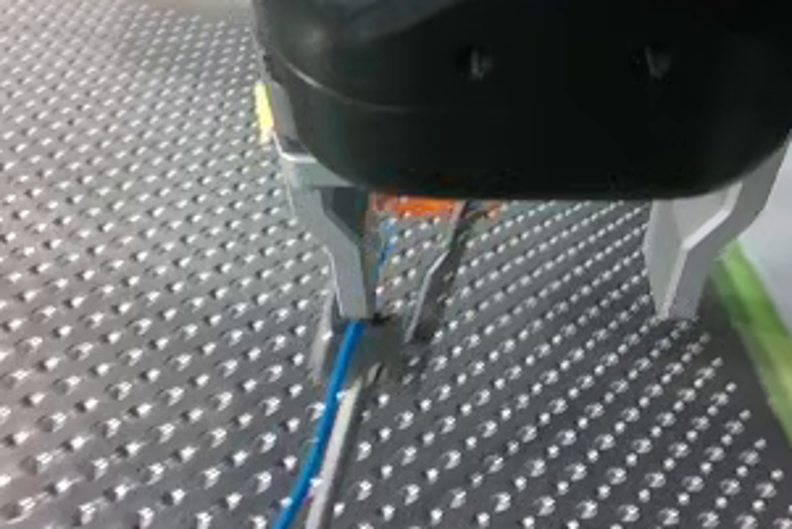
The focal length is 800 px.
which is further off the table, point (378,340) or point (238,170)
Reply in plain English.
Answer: The one that's higher is point (378,340).
